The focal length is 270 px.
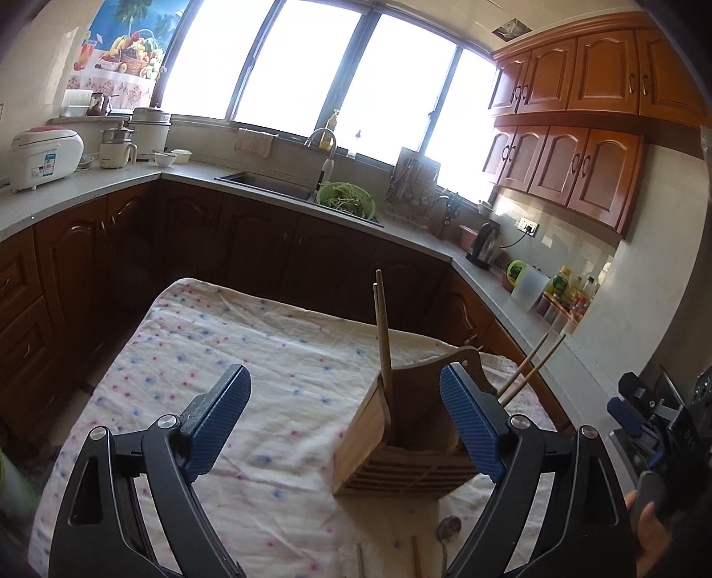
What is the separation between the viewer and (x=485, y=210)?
1699 mm

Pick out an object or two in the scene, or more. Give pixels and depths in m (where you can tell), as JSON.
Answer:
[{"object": "sink", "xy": [267, 182]}, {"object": "flowered tablecloth", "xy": [267, 356], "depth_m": 0.387}]

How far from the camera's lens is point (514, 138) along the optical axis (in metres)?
1.197

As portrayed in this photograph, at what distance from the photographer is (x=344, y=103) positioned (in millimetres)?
1491

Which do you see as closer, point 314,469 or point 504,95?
point 314,469

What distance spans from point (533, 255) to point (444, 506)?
4.932ft

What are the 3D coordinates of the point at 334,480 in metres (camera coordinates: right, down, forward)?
(-0.009, 0.204, 0.247)

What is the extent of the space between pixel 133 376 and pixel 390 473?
0.315 m

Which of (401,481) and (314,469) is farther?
(314,469)

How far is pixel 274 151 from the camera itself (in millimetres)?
1453

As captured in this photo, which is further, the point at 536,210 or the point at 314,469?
the point at 536,210

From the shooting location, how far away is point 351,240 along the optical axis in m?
1.170

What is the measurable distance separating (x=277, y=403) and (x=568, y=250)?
1.457 metres

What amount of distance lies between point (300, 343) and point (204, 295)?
0.191m

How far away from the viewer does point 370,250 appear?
3.917 ft

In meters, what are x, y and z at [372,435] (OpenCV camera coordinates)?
(0.024, 0.114, 0.197)

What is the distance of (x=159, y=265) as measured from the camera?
118.5cm

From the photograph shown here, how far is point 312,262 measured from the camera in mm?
1215
